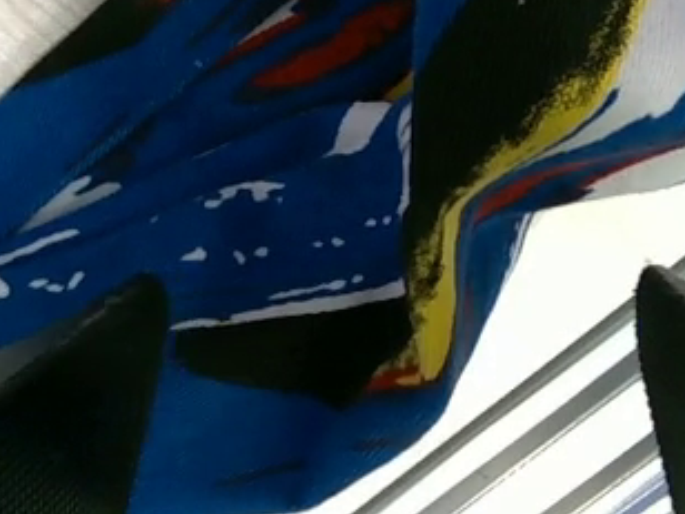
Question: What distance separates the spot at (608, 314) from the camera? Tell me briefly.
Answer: About 23.0 cm.

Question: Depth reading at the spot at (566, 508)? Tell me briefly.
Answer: Approximately 26.4 cm.

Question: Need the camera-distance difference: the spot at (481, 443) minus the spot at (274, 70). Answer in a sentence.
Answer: I'd say 6.8 cm.

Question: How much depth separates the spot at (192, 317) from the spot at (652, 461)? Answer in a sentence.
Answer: Depth difference is 7.4 cm.

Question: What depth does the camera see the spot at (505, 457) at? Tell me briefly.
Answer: Close to 25.1 cm.

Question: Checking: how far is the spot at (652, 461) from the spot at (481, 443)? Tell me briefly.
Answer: ~5.5 cm

